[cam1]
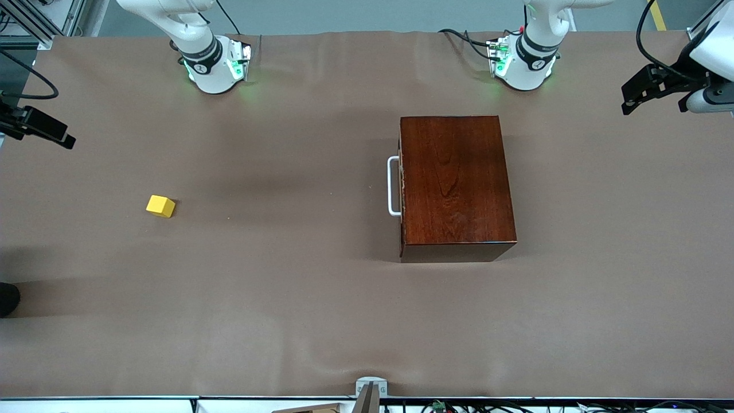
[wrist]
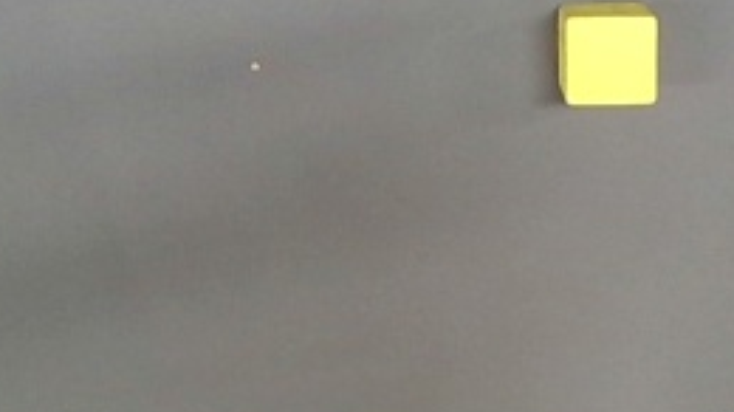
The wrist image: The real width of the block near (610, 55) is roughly 5.5 centimeters.
